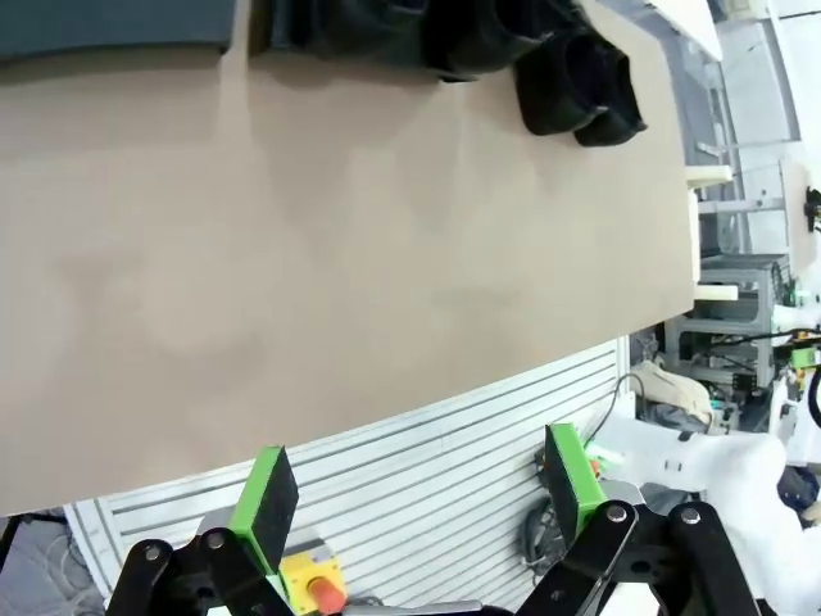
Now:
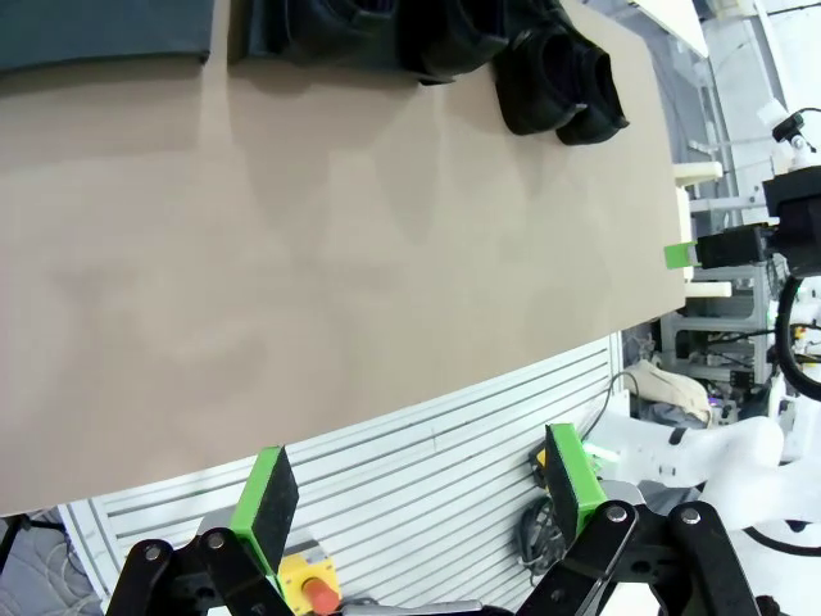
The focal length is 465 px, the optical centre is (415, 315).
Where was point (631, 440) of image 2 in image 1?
[636, 442]
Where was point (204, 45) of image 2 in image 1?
[226, 35]
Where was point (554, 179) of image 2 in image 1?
[571, 181]
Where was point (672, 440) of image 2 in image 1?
[678, 444]
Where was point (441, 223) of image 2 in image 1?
[459, 224]
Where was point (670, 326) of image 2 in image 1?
[674, 327]
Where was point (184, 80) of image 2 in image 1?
[202, 70]
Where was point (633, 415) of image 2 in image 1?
[637, 416]
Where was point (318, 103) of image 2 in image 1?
[339, 98]
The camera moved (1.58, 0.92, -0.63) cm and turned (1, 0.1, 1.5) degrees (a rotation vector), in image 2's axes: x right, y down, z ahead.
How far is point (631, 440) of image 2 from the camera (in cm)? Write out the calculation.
Match in image 1: (636, 442)
Lens distortion: too large to triangulate
Depth ≈ 80.8 cm
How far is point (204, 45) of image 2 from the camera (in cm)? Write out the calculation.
Match in image 1: (226, 35)
Lens distortion: too large to triangulate
Depth ≈ 29.5 cm
